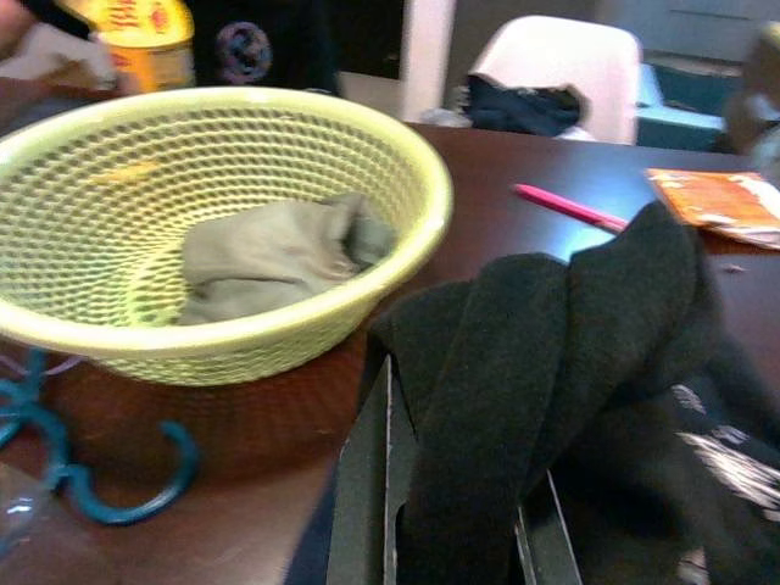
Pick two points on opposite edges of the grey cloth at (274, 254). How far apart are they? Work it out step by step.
Physical span ≈ 16.3 cm
Edges: (186, 280), (384, 224)
Span in the image = √((384 − 186)² + (280 − 224)²) = 206 px
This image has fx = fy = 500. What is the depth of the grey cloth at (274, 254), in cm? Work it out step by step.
Depth = focal length × physical span / span in the image = 500 × 16.3 / 206 = 39.6 cm
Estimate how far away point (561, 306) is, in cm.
7.4
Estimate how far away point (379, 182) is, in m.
0.41
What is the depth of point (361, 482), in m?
0.07
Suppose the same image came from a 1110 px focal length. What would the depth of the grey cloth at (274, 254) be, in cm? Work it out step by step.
Depth = focal length × physical span / span in the image = 1110 × 16.3 / 206 = 87.8 cm
